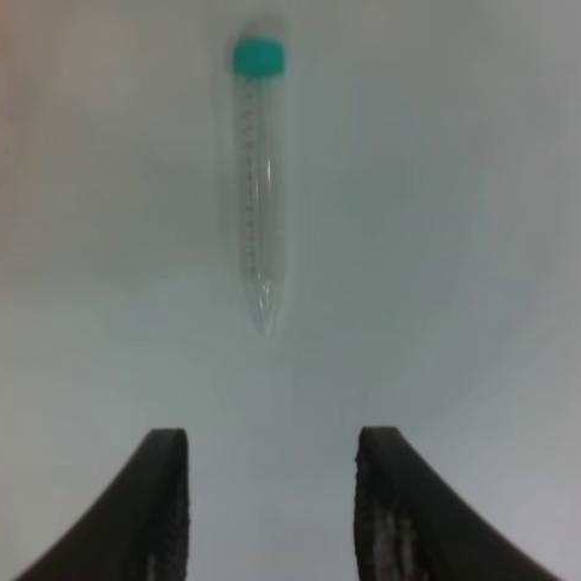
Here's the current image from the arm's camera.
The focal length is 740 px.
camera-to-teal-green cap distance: 30 cm
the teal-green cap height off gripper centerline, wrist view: Up 5 cm
